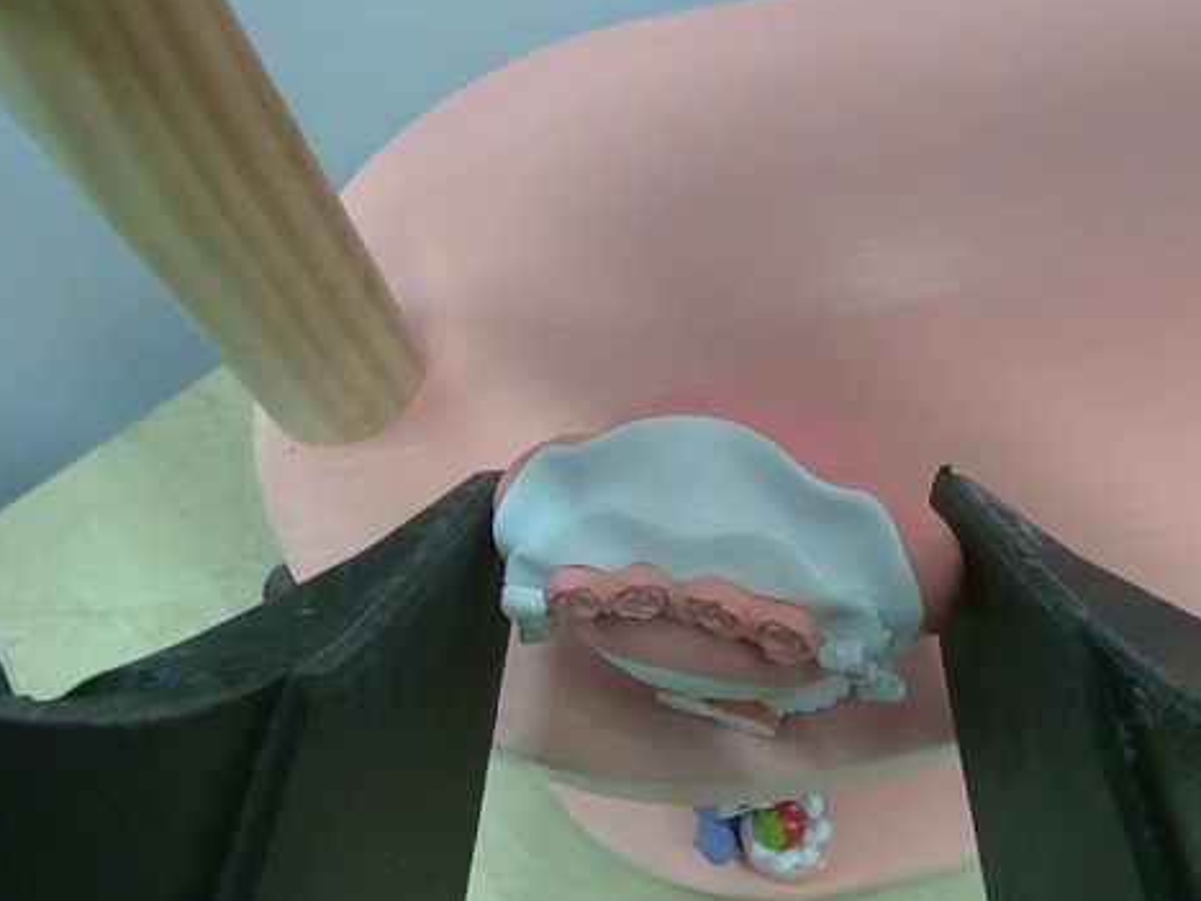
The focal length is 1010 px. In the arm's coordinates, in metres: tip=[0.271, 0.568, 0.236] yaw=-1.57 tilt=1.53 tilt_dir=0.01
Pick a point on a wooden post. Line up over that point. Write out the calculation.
Wooden post: pixel (150, 103)
Where the gripper would land: (736, 558)
Error right in the picture ≈ -0.064 m
Error up in the picture ≈ 0.022 m
Picture right, in the arm's axes = (cos(yaw), sin(yaw)) = (cos(-1.57), sin(-1.57)) = (0.001, -1.000)
Picture up, in the arm's axes = (-sin(yaw), cos(yaw)) = (1.000, 0.001)
Move = error right · picture right + error up · picture up = -0.064 · (0.001, -1.000) + 0.022 · (1.000, 0.001) = (0.022, 0.064) m
Target = tip + move = (0.271, 0.568) + (0.022, 0.064) = (0.293, 0.632) m
Length of the move = √(0.022² + 0.064²) = 0.068 m
Lined up to begin with (within 0.02 m)? 0.068 ≥ 0.02, so no
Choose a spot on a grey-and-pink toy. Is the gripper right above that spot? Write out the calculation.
Grey-and-pink toy: pixel (709, 560)
Where the gripper would land: (736, 558)
Error right in the picture ≈ 0.002 m
Error up in the picture ≈ -0.027 m
Picture right, in the arm's axes = (cos(yaw), sin(yaw)) = (cos(-1.57), sin(-1.57)) = (0.001, -1.000)
Picture up, in the arm's axes = (-sin(yaw), cos(yaw)) = (1.000, 0.001)
Move = error right · picture right + error up · picture up = 0.002 · (0.001, -1.000) + (-0.027) · (1.000, 0.001) = (-0.027, -0.002) m
Target = tip + move = (0.271, 0.568) + (-0.027, -0.002) = (0.244, 0.566) m
Length of the move = √((-0.027)² + (-0.002)²) = 0.027 m
Lined up (within 0.02 m)? 0.027 ≥ 0.02, so no
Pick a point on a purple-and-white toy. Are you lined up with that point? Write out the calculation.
Purple-and-white toy: pixel (776, 832)
Where the gripper would land: (736, 558)
Error right in the picture ≈ -0.001 m
Error up in the picture ≈ -0.011 m
Picture right, in the arm's axes = (cos(yaw), sin(yaw)) = (cos(-1.57), sin(-1.57)) = (0.001, -1.000)
Picture up, in the arm's axes = (-sin(yaw), cos(yaw)) = (1.000, 0.001)
Move = error right · picture right + error up · picture up = -0.001 · (0.001, -1.000) + (-0.011) · (1.000, 0.001) = (-0.011, 0.001) m
Target = tip + move = (0.271, 0.568) + (-0.011, 0.001) = (0.260, 0.569) m
Length of the move = √((-0.011)² + 0.001²) = 0.011 m
Lined up (within 0.02 m)? 0.011 < 0.02, so yes
